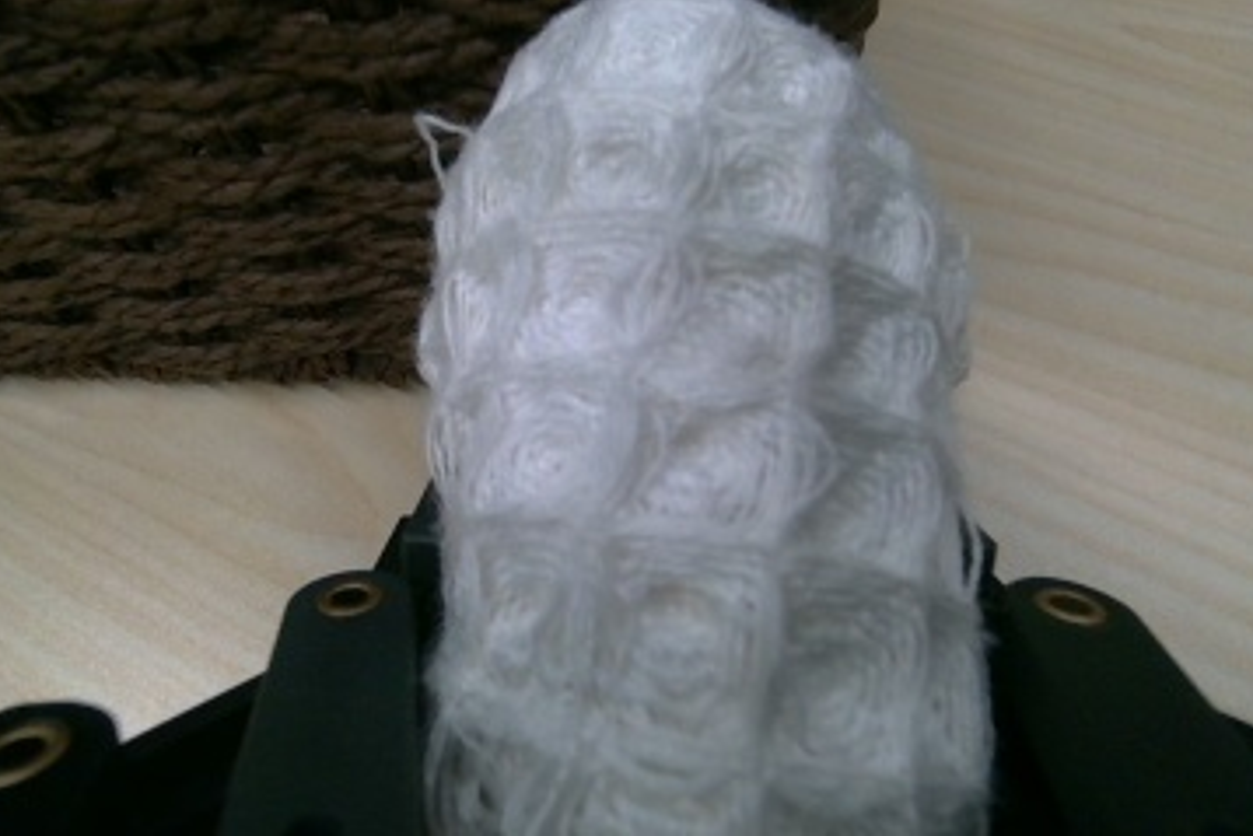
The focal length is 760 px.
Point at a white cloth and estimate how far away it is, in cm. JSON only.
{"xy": [701, 431], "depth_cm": 6.3}
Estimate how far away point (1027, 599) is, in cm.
7.3
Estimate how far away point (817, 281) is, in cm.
6.6
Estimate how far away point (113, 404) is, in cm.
15.8
